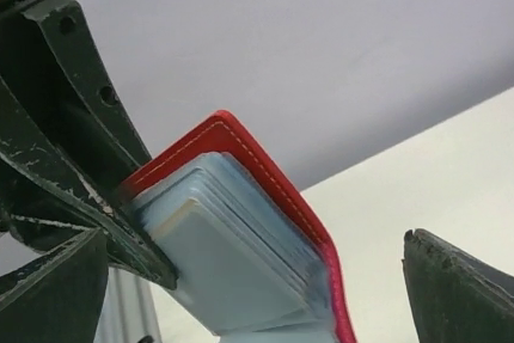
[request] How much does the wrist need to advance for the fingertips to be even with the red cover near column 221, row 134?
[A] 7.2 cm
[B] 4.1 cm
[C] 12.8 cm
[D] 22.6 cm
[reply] [B] 4.1 cm
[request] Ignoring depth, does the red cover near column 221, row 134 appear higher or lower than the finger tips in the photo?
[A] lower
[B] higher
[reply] [B] higher
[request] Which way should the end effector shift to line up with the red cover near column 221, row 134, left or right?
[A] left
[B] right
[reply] [A] left
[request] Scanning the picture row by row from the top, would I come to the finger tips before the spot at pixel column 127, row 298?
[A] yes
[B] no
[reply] [A] yes
